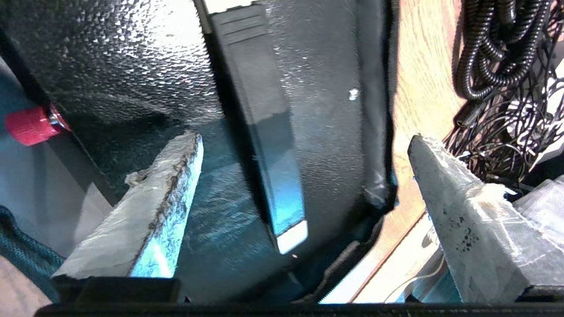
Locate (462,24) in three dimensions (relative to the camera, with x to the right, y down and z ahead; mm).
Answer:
(277, -205, 424)

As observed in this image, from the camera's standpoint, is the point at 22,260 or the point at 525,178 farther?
the point at 525,178

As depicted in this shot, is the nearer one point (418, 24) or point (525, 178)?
point (418, 24)

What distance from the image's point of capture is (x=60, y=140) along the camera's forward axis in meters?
0.203

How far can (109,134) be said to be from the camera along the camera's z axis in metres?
0.219

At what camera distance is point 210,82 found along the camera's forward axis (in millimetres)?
242

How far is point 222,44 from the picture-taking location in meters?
0.221

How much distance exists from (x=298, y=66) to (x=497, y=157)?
1.997 feet

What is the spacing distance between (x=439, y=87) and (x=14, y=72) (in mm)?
515

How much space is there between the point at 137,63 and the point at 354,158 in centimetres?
27.1

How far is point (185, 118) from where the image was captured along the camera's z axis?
9.63 inches

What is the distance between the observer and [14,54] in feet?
0.571

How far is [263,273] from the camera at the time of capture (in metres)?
0.382

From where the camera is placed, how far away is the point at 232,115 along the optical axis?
0.867 ft

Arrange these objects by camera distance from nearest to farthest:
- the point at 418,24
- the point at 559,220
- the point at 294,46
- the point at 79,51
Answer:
the point at 79,51 < the point at 294,46 < the point at 418,24 < the point at 559,220

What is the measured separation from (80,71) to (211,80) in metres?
0.092

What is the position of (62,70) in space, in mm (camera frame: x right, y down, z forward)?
(-148, -60, 189)

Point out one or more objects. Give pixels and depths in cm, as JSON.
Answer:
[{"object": "red knob", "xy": [28, 125], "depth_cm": 18.9}]
